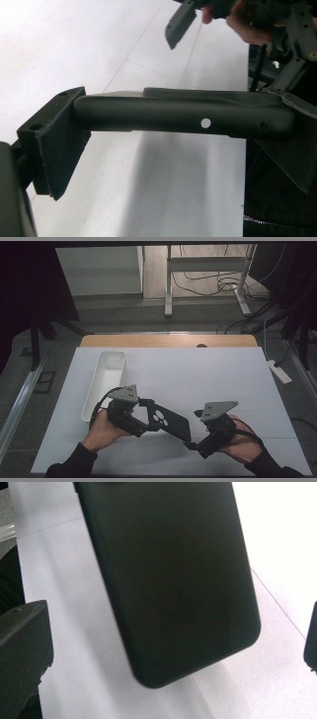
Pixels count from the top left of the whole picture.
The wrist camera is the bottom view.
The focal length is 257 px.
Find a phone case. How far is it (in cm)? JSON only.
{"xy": [170, 567], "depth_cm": 12.2}
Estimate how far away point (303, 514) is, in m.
0.266
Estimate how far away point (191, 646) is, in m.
0.129
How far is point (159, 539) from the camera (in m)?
0.120
